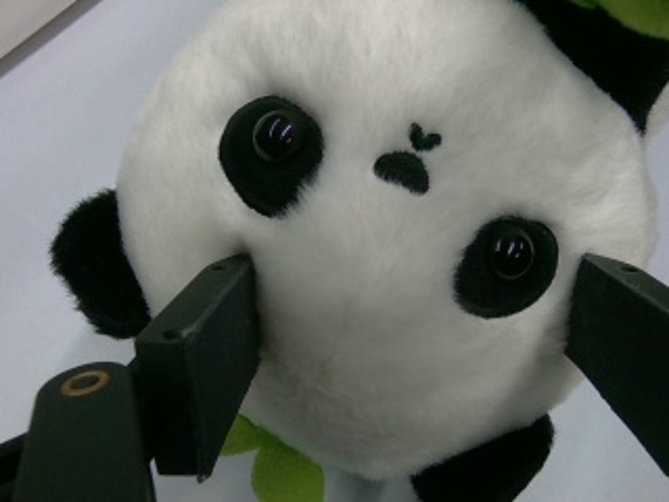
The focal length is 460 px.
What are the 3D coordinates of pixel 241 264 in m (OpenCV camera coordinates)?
(-0.018, 0.003, 0.091)

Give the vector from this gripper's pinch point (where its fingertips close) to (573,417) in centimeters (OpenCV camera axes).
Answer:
(6.8, 5.4, 4.7)

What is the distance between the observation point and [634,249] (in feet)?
0.291

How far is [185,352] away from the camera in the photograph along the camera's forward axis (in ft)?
0.213

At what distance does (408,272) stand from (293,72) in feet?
0.156

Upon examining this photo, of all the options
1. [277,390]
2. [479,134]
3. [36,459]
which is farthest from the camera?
[277,390]

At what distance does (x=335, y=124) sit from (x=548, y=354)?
0.064 metres

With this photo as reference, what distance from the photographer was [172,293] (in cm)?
10.1

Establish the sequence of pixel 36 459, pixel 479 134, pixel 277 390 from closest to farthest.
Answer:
pixel 36 459 → pixel 479 134 → pixel 277 390

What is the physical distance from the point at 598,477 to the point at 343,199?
0.144 metres

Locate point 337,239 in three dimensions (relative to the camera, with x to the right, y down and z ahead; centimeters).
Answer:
(0.1, -0.2, 8.6)

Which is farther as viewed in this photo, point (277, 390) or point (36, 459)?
point (277, 390)

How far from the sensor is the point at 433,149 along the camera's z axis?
8.1 cm

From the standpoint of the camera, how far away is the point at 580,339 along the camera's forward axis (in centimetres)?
8.8

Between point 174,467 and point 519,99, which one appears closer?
point 174,467

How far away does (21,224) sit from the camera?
7.81 inches

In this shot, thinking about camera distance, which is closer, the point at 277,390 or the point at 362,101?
the point at 362,101

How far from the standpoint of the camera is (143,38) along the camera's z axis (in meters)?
0.240

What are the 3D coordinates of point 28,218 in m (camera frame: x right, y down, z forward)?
(-0.126, -0.013, 0.200)

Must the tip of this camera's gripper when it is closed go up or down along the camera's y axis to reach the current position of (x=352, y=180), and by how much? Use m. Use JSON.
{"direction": "up", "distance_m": 0.021}

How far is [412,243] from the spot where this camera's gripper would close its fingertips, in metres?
0.017

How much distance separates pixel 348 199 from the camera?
85 mm

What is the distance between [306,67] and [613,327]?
7.3cm

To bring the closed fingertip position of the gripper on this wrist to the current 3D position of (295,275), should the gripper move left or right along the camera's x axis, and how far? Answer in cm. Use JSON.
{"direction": "left", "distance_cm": 2.8}

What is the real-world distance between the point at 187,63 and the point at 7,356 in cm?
14.4

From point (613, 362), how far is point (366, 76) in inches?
2.84

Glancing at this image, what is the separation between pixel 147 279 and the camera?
103 mm
